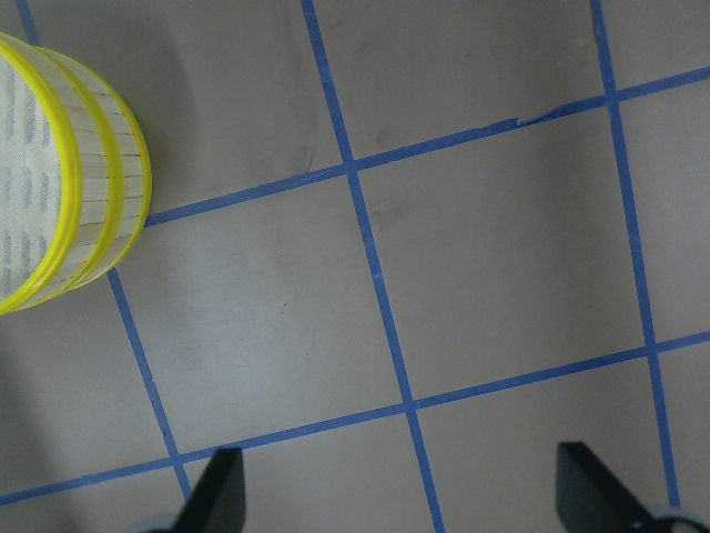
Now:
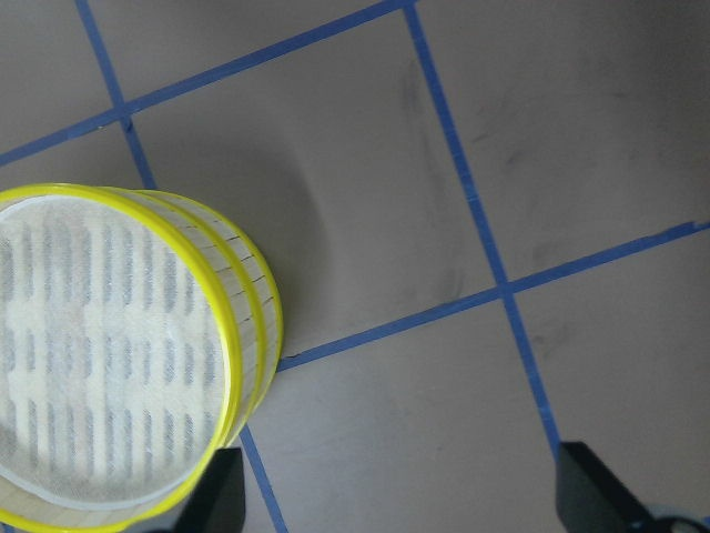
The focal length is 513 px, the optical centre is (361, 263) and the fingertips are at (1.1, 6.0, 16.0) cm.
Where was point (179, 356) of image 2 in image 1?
[36, 184]
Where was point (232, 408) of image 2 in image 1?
[69, 227]
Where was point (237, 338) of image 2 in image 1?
[78, 165]
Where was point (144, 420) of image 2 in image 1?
[4, 239]
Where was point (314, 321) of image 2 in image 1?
[180, 183]
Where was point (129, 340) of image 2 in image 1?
out of view
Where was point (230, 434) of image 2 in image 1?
[77, 260]
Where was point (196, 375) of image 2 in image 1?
[50, 202]
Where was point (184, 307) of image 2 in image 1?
[41, 139]
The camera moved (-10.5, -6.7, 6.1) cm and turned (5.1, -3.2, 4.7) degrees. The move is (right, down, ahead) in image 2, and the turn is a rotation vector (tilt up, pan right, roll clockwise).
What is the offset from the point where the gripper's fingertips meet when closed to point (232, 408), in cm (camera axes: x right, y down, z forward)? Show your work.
Same point in image 1: (69, 227)
Lens distortion: small
Without the rotation = (69, 227) rotated by (-5.1, 3.2, -4.7) degrees = (106, 295)
Parallax in x = 106 - 232 = -126 px
Pixels from centre = 106 - 361 = -255 px
Depth = (focal length · move right - pixels from centre · move ahead) / parallax = (513 · (-10.5) - (-255) · 6.1) / (-126) = (-5386.5 - (-1555.5)) / (-126) = -3831 / (-126) = 30.4 cm
Right of the camera = (x - centre x) · depth / focal length = (232 - 361) · 30.4 / 513 = -7.6 cm
Down from the camera = (y - centre y) · depth / focal length = (408 - 263) · 30.4 / 513 = 8.6 cm
From the fingertips = (right, down, depth) - fingertips = (-7.6, 8.6, 30.4) - (1.1, 6.0, 16.0) = (-8.7, 2.6, 14.4) cm
Between the fingers? no
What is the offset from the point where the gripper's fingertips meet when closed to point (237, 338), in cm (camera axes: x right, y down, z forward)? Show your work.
Same point in image 1: (78, 165)
Lens distortion: small
Without the rotation = (78, 165) rotated by (-5.1, 3.2, -4.7) degrees = (112, 235)
Parallax in x = 112 - 237 = -125 px
Pixels from centre = 112 - 361 = -249 px
Depth = (focal length · move right - pixels from centre · move ahead) / parallax = (513 · (-10.5) - (-249) · 6.1) / (-125) = (-5386.5 - (-1518.9)) / (-125) = -3867.6 / (-125) = 30.9 cm
Right of the camera = (x - centre x) · depth / focal length = (237 - 361) · 30.9 / 513 = -7.5 cm
Down from the camera = (y - centre y) · depth / focal length = (338 - 263) · 30.9 / 513 = 4.5 cm
From the fingertips = (right, down, depth) - fingertips = (-7.5, 4.5, 30.9) - (1.1, 6.0, 16.0) = (-8.6, -1.5, 14.9) cm
Between the fingers? no
